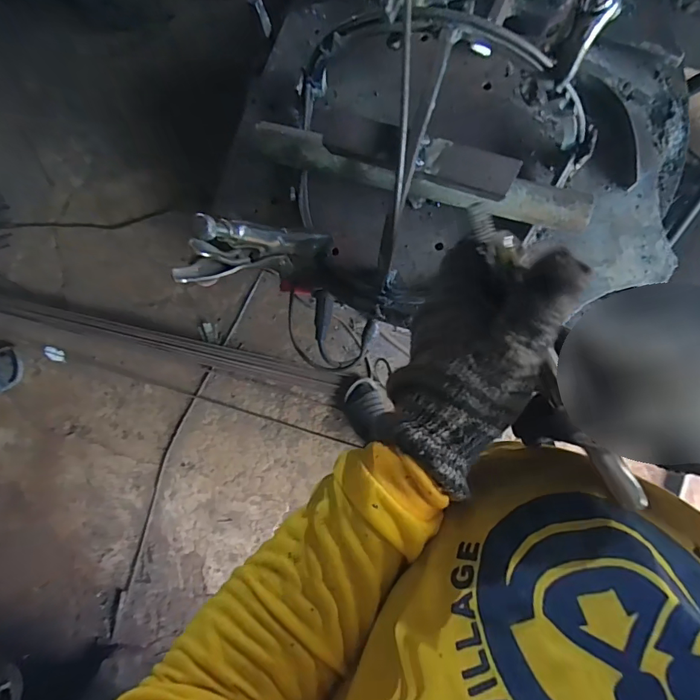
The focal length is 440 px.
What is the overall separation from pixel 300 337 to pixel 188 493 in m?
0.557

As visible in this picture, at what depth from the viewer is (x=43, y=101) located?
4.396ft

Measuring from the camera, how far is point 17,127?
1337 mm

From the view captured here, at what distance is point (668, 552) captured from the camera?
22.6 centimetres

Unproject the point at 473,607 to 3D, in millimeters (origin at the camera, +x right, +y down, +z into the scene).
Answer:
(63, 131, 225)

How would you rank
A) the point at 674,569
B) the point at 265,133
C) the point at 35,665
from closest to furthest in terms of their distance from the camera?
the point at 674,569 < the point at 265,133 < the point at 35,665

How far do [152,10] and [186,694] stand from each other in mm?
1552

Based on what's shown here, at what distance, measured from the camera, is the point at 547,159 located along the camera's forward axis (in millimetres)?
409

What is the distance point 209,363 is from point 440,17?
1.113 meters

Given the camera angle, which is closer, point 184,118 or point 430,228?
point 430,228

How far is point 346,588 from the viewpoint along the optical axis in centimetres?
24.8

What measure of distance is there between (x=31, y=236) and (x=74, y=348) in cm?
34.8

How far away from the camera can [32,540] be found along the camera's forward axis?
136.5cm

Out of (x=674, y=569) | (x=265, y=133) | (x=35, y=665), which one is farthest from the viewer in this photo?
(x=35, y=665)

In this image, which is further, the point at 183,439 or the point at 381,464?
the point at 183,439

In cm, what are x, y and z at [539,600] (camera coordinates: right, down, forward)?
(9.2, 12.1, 21.3)

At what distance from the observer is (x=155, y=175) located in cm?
129.1

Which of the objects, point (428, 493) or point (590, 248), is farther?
point (590, 248)

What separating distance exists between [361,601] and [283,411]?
1.029m

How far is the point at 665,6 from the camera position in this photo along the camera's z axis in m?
0.439

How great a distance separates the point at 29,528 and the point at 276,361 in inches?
37.20

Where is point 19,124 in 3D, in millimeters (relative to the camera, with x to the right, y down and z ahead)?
(-1001, -681, 1334)

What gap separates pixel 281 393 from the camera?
1.264 m
